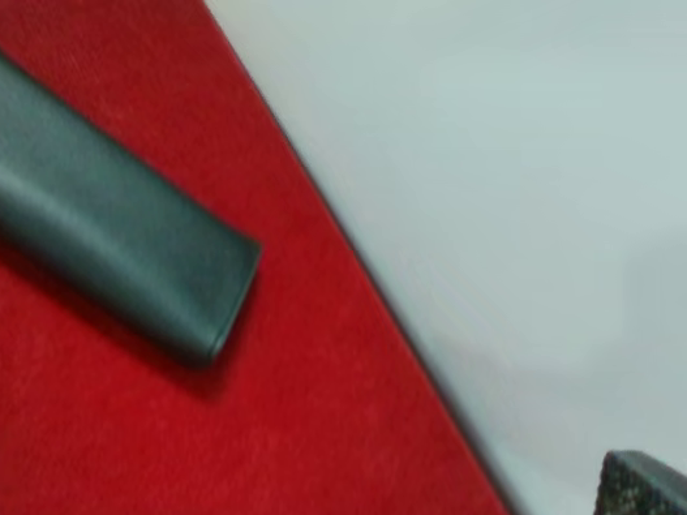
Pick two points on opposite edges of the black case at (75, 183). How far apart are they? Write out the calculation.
Actual span ≈ 6.6 cm
Edge pixels: (26, 253), (109, 138)
Apparent span = √((109 - 26)² + (253 - 138)²) = 142 px
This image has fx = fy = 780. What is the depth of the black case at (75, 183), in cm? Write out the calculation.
Depth = focal length × actual span / apparent span = 780 × 6.6 / 142 = 36.3 cm
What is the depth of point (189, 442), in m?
0.39
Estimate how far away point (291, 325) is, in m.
0.41
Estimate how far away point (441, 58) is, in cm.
36.0
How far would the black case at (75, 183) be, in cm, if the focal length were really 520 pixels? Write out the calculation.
Depth = focal length × actual span / apparent span = 520 × 6.6 / 142 = 24.2 cm
